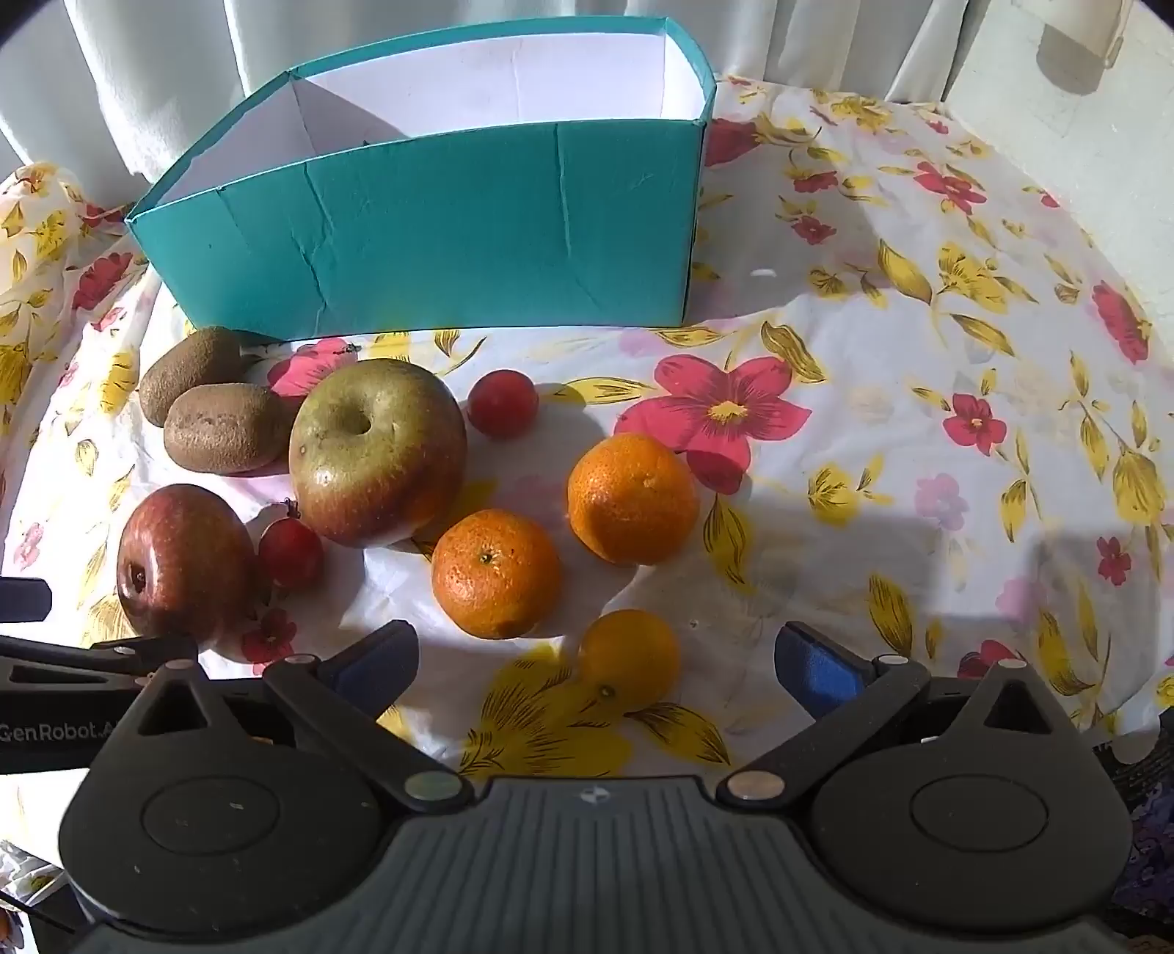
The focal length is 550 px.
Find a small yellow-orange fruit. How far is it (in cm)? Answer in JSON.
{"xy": [632, 657], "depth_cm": 16.1}
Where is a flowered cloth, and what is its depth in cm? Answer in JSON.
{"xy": [918, 456], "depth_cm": 22.1}
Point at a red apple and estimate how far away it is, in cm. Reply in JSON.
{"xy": [184, 562], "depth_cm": 15.4}
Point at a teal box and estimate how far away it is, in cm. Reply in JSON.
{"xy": [441, 243], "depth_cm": 21.3}
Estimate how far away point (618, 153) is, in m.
0.174
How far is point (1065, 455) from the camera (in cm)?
21.9
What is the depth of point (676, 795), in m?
0.054
